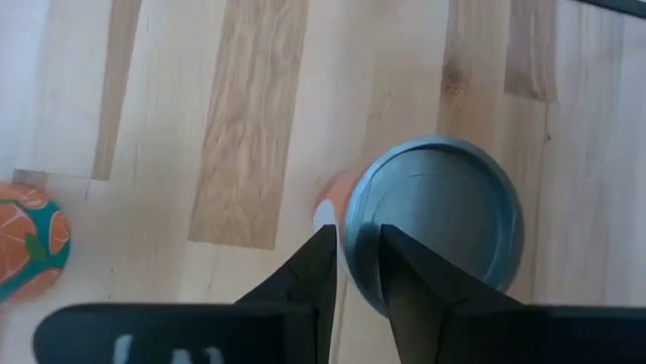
1. Identify the one closer to the camera: the surface at <128, 68> or the grey-topped can at <434, 216>. Tell me briefly.
The grey-topped can at <434, 216> is closer.
2. So how far away from us is the surface at <163, 159> in this picture? I need it in cm. Tell me briefly.
Around 17.4cm.
3. Which object has the greater depth, the surface at <211, 164> or the surface at <629, 244>? Tell me briefly.
The farther one is the surface at <629, 244>.
4. nearer the camera? the surface at <622, 134> or the surface at <153, 234>
Tell me briefly.
The surface at <153, 234> is nearer.
